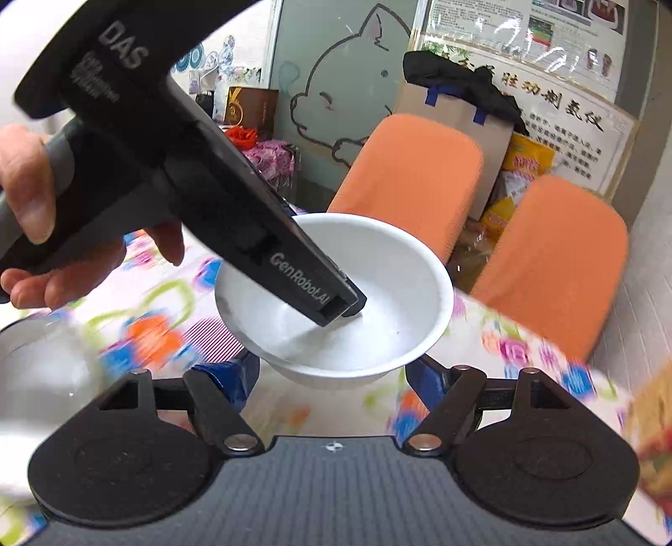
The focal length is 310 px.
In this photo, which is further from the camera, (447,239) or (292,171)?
(292,171)

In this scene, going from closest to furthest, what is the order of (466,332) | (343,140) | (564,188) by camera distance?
(466,332), (564,188), (343,140)

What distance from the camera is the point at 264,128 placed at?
61.50 inches

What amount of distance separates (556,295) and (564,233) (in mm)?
162

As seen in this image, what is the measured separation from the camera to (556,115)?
32.49 inches

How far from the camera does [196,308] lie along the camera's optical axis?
11.97 inches

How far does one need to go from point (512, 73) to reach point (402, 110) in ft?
1.541

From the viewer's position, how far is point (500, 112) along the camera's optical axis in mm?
813

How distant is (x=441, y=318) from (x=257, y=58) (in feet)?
6.454

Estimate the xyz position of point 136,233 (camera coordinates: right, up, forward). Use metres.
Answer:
(-0.287, 0.058, 0.383)

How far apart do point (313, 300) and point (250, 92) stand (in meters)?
1.666

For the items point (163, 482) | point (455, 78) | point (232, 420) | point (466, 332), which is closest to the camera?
point (163, 482)

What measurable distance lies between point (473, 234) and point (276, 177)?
38.12 inches

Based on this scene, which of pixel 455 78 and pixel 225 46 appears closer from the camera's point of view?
pixel 455 78

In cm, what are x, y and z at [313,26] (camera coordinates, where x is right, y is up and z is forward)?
(-11.6, 126.2, 122.9)

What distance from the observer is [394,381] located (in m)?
0.277

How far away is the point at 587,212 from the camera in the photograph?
595 mm

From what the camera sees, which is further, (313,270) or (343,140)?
(343,140)

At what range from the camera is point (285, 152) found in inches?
57.87

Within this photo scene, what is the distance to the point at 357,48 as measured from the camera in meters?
1.181

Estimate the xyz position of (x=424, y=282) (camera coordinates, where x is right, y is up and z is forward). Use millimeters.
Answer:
(39, -4, 136)

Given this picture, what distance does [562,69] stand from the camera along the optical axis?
2.362 ft

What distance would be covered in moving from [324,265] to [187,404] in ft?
0.220
